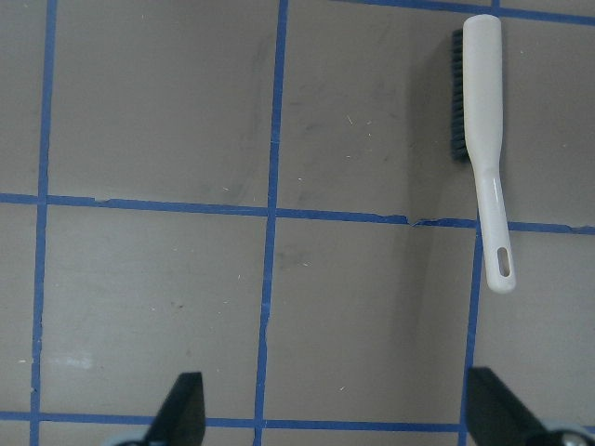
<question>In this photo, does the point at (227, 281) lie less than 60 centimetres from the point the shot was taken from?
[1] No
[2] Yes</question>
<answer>[2] Yes</answer>
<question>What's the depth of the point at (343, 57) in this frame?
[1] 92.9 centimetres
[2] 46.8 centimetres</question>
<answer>[2] 46.8 centimetres</answer>
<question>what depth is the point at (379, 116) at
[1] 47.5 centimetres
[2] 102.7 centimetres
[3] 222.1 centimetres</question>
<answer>[1] 47.5 centimetres</answer>
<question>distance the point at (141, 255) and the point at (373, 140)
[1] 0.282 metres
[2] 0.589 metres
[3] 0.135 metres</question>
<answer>[1] 0.282 metres</answer>
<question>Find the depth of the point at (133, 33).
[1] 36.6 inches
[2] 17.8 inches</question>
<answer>[2] 17.8 inches</answer>
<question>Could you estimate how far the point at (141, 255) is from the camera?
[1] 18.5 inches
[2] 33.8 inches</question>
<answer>[1] 18.5 inches</answer>
